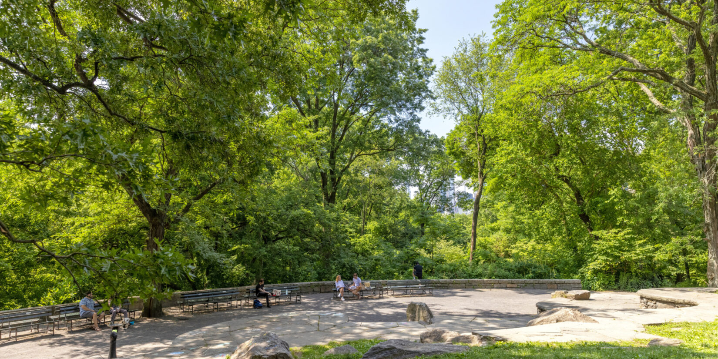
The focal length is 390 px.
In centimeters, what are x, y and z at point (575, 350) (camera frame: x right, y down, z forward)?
(343, 271, 610)

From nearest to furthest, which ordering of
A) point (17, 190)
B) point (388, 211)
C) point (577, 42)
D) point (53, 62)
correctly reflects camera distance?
point (53, 62) < point (17, 190) < point (577, 42) < point (388, 211)

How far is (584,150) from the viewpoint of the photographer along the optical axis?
19.7 meters

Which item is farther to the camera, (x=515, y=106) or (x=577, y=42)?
(x=515, y=106)

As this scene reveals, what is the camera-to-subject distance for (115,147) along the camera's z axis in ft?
10.8

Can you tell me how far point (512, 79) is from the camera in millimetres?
21141

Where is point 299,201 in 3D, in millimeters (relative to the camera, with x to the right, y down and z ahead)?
(-2832, 1058, 18375)

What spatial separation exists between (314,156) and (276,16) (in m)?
12.0

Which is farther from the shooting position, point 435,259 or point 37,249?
point 435,259

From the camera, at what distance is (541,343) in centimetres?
700

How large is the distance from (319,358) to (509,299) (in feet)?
35.3

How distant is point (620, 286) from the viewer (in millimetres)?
17234

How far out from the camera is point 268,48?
8297 millimetres

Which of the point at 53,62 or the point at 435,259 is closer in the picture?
the point at 53,62

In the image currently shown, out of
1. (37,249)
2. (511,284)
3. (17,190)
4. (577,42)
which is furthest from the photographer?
(511,284)

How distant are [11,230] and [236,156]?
34.2 ft

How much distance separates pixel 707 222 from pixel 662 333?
33.0ft

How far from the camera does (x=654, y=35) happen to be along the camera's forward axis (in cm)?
1684

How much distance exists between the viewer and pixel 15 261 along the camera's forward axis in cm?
1285

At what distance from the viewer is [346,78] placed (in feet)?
72.2

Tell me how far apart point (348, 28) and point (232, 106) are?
637cm

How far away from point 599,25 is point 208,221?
17.8 meters

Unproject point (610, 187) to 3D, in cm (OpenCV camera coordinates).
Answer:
(1278, 42, 1956)
